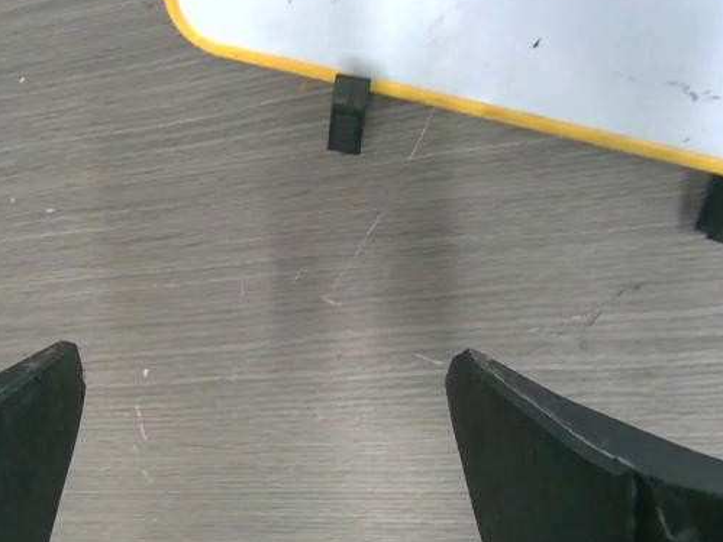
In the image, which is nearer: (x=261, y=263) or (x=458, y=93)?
(x=458, y=93)

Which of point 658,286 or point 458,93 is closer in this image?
point 458,93

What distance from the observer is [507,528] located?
11.7 centimetres

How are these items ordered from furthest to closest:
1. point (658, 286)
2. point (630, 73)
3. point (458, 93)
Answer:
point (658, 286), point (458, 93), point (630, 73)

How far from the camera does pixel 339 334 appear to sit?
0.274m

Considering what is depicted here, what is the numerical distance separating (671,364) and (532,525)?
18.0 centimetres

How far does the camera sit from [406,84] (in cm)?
23.6

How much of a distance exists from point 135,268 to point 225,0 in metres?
0.126

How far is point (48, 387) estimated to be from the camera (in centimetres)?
12.0

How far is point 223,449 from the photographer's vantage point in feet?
0.932

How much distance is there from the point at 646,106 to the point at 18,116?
26.8 centimetres

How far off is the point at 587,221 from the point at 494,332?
57 millimetres

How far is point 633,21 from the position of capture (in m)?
0.197

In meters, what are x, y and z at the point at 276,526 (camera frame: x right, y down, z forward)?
(-0.040, 0.118, 0.283)

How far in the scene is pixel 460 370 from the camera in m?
0.144

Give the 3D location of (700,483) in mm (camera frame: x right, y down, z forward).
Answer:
(37, 24, 74)

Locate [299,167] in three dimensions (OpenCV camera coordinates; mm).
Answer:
(-28, -45, 272)

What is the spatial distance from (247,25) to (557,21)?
108mm

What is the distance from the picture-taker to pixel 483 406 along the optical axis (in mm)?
129

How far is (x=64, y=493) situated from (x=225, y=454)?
9.1 cm

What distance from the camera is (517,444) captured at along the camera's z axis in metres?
0.111

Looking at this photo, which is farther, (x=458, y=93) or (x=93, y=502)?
(x=93, y=502)

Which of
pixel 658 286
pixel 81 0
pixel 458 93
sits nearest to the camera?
pixel 458 93
